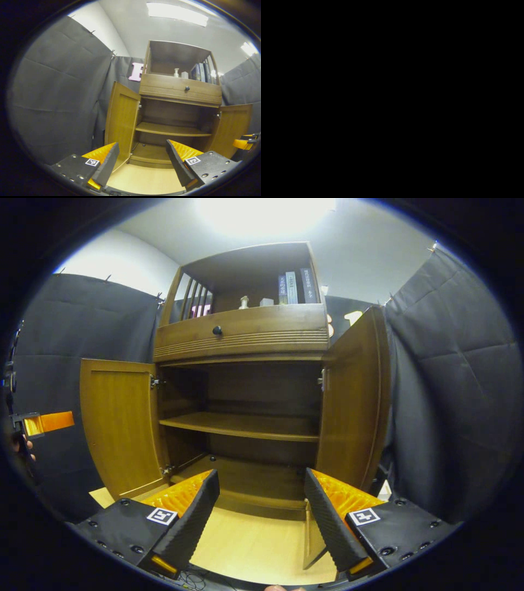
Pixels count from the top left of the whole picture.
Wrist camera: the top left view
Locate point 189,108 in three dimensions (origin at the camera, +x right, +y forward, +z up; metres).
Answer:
(0.591, 0.731, -0.118)

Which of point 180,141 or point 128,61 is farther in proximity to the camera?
point 128,61

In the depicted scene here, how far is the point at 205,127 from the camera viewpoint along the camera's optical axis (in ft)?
1.55

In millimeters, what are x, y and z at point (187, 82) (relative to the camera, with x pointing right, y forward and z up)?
(375, 474, 118)

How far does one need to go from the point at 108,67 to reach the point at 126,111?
120.7 centimetres

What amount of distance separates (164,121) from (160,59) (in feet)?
2.65

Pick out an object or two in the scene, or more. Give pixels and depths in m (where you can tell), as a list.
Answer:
- small bottle (176, 72)
- dark knob (187, 88): 0.452 m
- shoe cabinet (179, 109): 0.760 m

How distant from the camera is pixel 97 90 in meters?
1.15

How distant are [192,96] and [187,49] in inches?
23.47

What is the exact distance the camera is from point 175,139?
71.7 cm

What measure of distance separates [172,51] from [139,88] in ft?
2.07

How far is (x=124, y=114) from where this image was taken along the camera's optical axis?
1.273ft

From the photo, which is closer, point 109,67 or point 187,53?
point 187,53

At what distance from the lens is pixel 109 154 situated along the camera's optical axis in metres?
0.10

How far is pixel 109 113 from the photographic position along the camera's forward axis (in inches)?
11.17

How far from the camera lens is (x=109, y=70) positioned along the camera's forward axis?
51.94 inches

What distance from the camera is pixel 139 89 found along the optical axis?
1.802 feet

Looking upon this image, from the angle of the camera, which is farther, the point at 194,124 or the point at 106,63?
the point at 106,63
